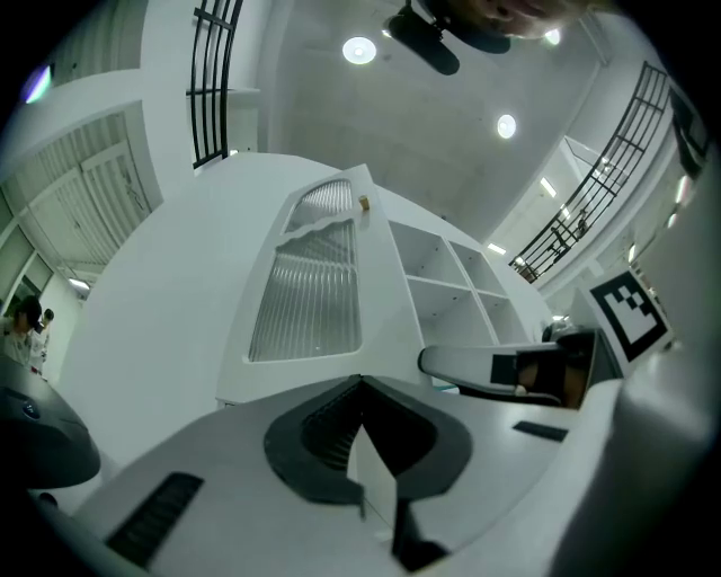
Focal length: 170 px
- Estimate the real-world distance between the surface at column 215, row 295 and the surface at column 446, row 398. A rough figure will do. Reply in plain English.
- Around 0.7m.
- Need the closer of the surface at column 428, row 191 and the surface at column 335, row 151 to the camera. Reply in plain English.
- the surface at column 335, row 151
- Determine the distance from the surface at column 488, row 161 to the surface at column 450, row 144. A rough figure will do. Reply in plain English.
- ~0.9m
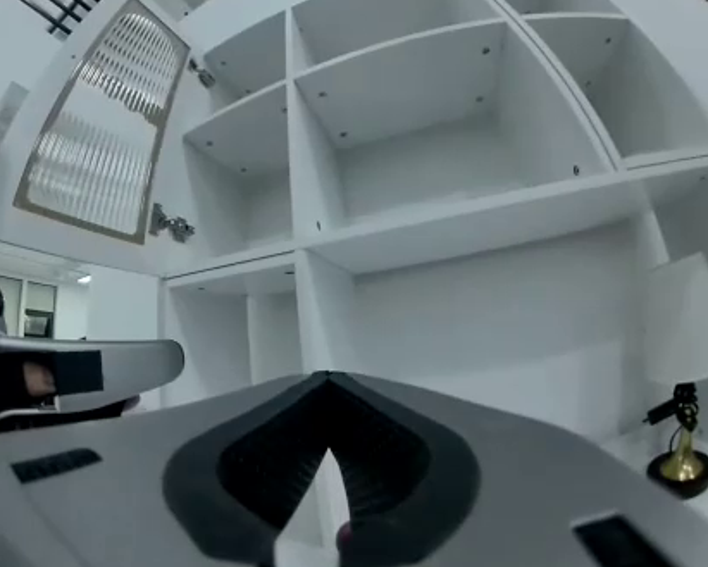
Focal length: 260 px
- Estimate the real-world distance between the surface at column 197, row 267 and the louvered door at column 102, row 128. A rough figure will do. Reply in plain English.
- Around 0.3m.
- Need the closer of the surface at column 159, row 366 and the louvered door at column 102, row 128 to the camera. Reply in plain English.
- the surface at column 159, row 366
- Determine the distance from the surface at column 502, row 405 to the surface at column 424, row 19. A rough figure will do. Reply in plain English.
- ~0.9m
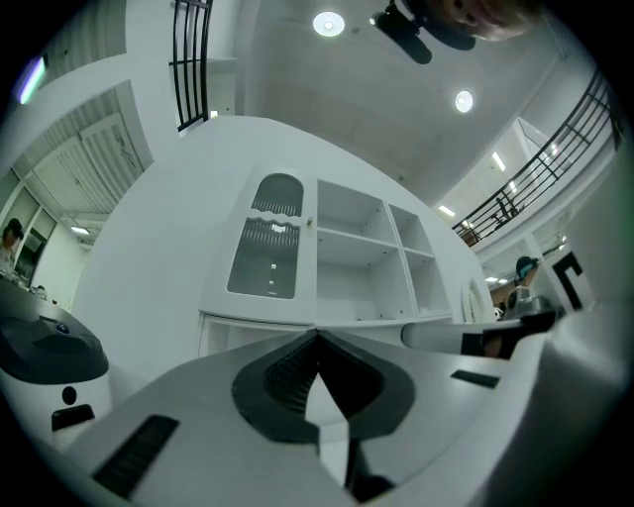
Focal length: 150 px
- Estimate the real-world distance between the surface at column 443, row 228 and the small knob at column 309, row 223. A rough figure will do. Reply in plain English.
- Around 1.9m.
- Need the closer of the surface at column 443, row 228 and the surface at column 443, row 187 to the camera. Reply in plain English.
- the surface at column 443, row 228
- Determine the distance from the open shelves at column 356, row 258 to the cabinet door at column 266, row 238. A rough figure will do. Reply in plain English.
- ~0.4m
